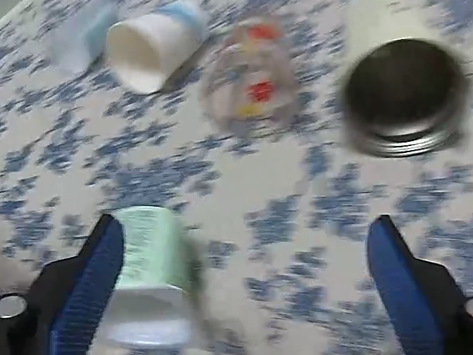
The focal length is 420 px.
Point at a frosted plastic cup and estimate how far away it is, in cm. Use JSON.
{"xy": [146, 48], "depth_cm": 34.9}
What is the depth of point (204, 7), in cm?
49.0
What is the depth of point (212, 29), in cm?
44.6
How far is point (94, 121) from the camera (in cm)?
35.7
